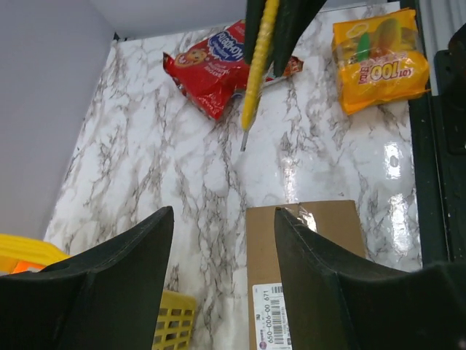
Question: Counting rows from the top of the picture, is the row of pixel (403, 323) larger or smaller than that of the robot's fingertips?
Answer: larger

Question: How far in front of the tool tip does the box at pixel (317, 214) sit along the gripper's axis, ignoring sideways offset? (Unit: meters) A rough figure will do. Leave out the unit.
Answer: 0.12

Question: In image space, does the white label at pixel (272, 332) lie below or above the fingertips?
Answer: below

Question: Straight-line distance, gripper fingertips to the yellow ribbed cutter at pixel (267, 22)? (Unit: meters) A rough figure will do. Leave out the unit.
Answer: 0.11

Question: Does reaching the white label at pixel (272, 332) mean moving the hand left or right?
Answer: right

